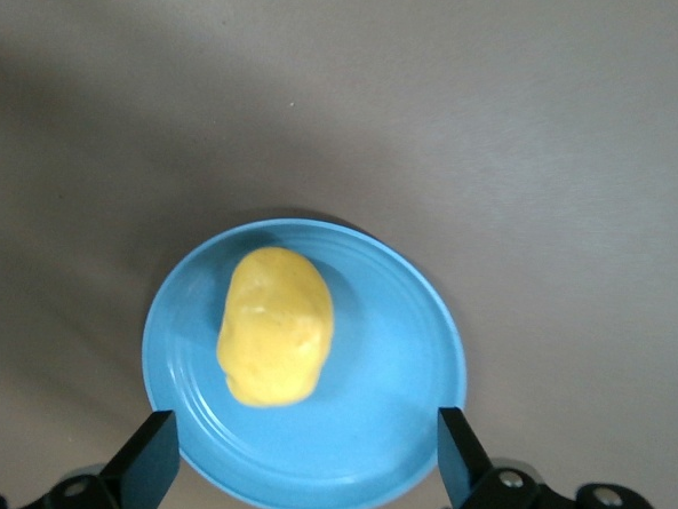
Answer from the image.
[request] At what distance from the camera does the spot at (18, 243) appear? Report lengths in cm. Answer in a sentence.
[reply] In this image, the depth of the spot at (18, 243) is roughly 29.1 cm.
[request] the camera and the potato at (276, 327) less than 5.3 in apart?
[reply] no
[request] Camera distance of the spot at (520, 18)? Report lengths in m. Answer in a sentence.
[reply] Relative to the camera, the spot at (520, 18) sits at a depth of 0.232 m.
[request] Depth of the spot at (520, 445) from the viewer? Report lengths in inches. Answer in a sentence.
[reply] The spot at (520, 445) is at a depth of 11.2 in.
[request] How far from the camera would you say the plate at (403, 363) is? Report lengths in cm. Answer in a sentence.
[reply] The camera sees the plate at (403, 363) at a depth of 27.3 cm.
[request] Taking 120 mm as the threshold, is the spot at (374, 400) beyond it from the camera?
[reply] yes
